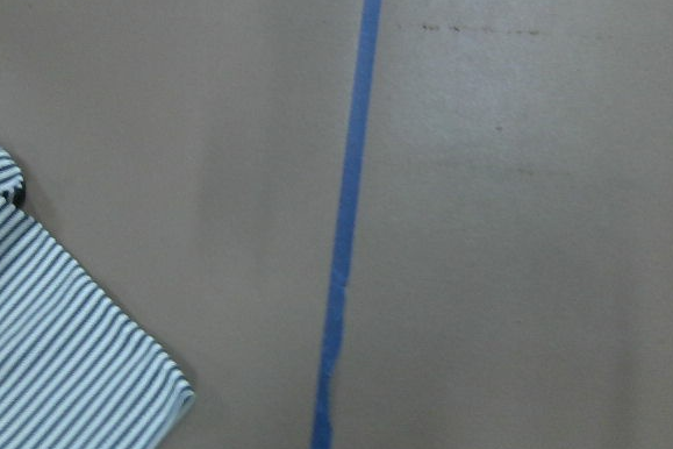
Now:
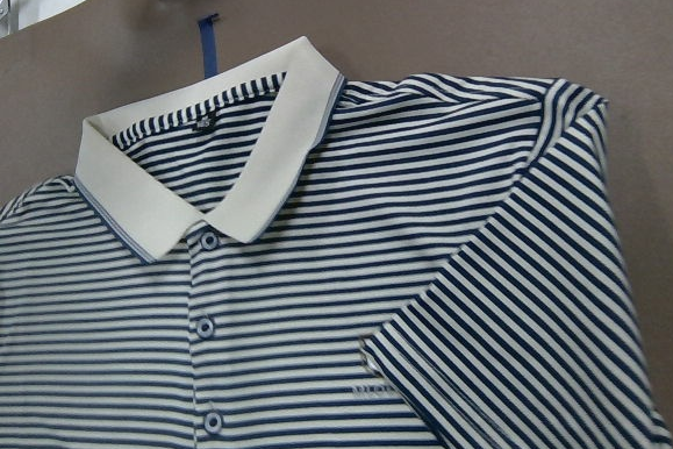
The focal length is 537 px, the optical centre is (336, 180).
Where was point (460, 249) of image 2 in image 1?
out of view
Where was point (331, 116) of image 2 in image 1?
out of view
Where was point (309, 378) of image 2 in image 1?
out of view
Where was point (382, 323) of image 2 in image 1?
out of view
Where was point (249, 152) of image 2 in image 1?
out of view
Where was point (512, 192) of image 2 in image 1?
out of view
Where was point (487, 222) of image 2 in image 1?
out of view
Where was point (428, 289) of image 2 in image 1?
out of view
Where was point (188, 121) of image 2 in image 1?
out of view
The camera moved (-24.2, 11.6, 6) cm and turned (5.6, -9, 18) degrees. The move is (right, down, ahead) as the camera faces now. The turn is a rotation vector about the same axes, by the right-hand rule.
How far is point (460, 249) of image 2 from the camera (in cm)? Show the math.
Match in image 1: out of view, so can't triangulate
Estimated depth ≈ 26.4 cm
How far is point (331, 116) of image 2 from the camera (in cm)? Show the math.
Match in image 1: out of view, so can't triangulate
Estimated depth ≈ 30.5 cm
